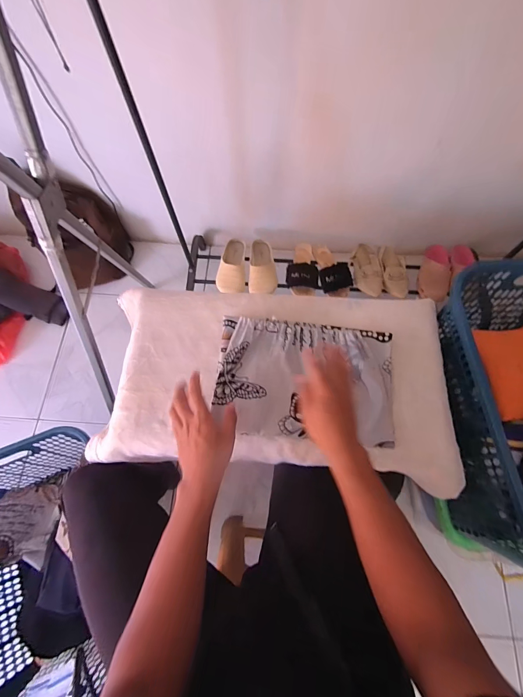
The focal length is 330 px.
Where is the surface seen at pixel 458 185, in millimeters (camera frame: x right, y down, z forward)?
(623, -517, 1037)

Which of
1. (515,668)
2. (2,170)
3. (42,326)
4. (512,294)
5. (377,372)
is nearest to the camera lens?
(2,170)

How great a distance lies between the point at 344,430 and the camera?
46.9cm

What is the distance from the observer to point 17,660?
85.4cm

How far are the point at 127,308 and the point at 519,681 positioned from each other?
1463mm

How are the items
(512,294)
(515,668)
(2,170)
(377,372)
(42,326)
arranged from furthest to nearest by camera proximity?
(42,326)
(515,668)
(512,294)
(377,372)
(2,170)

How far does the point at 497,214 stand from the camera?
1013 millimetres

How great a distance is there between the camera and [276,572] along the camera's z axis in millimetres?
516

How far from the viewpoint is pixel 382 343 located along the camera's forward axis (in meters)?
0.629

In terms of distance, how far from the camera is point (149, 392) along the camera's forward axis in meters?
0.616

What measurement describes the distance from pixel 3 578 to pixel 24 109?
1141mm

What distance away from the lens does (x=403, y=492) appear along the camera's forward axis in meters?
1.075

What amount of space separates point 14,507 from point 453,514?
1174 millimetres

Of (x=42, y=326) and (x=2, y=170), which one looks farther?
(x=42, y=326)

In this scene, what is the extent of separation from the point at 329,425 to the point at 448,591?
0.741 feet

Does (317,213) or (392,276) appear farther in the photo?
(317,213)

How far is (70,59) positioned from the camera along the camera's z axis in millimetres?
846

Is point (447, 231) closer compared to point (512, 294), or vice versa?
point (512, 294)

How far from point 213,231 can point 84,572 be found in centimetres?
118.3

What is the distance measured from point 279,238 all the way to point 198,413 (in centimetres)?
102.5

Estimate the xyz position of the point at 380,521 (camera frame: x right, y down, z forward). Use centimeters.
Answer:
(15.1, 21.8, 41.5)

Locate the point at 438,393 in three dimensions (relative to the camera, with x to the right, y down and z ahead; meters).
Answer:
(0.335, 0.084, 0.622)

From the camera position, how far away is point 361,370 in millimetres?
603
